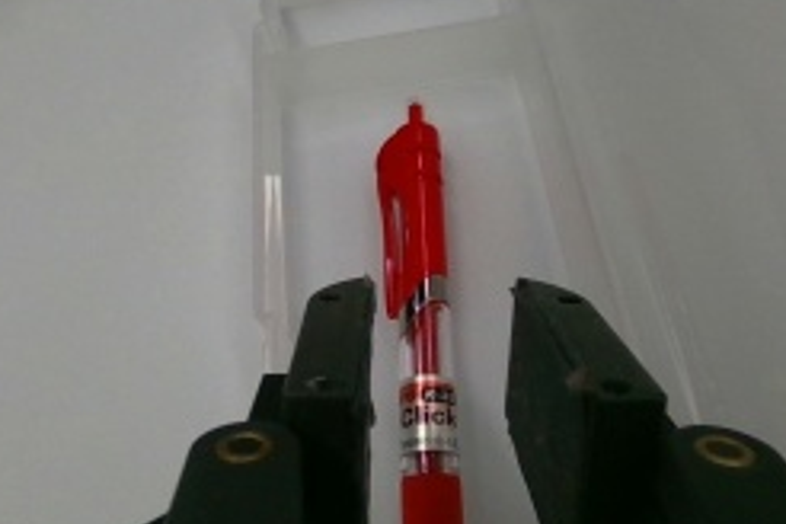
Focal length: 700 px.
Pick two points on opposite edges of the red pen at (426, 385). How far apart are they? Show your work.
Physical span ≈ 1.0 cm
Endpoints: (399, 387), (450, 384)
Span in pixels = √((450 − 399)² + (387 − 384)²) = 51 px
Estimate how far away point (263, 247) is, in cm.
17.3
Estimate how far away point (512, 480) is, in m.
0.14
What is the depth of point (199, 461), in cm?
6.9
